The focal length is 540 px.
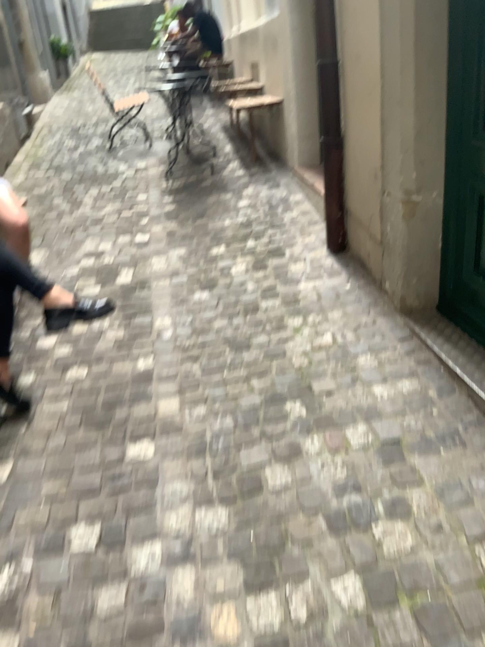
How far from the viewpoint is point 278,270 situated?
9.75 feet

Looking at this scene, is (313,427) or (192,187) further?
(192,187)

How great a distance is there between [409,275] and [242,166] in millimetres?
2619

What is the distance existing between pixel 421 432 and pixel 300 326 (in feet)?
2.65

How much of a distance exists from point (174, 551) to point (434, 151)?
1773 millimetres

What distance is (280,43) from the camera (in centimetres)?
420

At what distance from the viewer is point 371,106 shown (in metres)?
2.40

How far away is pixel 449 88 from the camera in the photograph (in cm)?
206

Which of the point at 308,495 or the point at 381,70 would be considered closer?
the point at 308,495

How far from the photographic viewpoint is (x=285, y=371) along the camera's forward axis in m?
2.22

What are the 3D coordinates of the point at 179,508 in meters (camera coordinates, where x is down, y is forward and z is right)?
(0.60, 1.70, -0.19)

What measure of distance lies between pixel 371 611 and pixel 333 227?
210 cm

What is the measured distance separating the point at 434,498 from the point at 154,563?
0.84 meters

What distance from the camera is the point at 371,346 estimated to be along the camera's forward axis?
2.31 m

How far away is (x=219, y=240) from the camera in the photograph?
3.43m

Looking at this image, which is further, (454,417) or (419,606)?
(454,417)

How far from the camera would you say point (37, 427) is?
2.06 meters

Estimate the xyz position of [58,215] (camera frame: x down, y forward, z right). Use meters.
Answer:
(-0.77, 4.11, -1.39)

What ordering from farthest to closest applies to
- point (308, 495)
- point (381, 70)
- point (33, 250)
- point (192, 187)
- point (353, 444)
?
point (192, 187) > point (33, 250) > point (381, 70) > point (353, 444) > point (308, 495)

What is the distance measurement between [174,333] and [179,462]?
2.71 ft

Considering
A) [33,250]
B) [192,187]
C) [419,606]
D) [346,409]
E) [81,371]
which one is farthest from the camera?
[192,187]

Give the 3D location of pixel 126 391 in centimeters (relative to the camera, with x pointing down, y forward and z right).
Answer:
(31, 222, -47)

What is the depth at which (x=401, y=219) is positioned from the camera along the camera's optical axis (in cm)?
233
